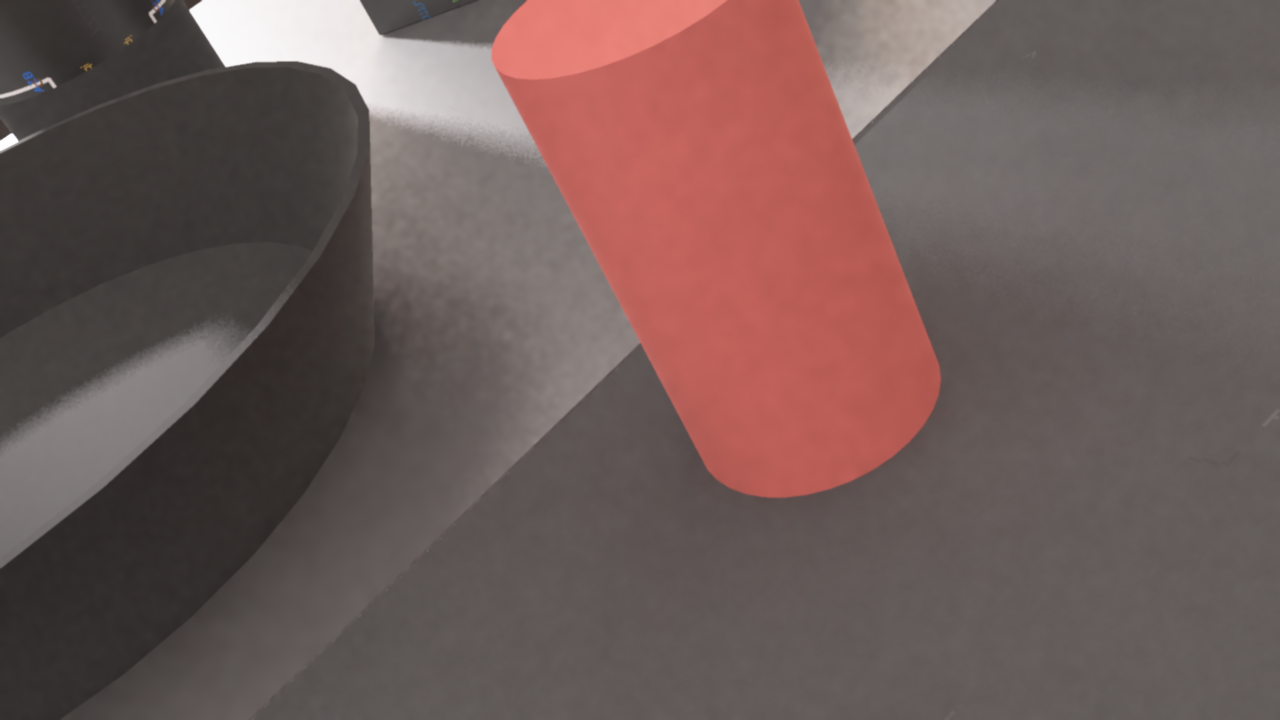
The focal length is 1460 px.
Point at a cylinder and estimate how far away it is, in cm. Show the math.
Location: (730, 228)
Edges: (609, 283), (856, 152)
Apparent size = sqrt((856 - 609)**2 + (283 - 152)**2) = 280 px
True size ~ 4.3 cm
Distance from the camera = focal length * true size / apparent size = 1460 * 4.3 / 280 = 22.4 cm
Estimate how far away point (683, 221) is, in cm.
21.1
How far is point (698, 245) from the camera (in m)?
0.213
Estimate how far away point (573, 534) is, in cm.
25.9
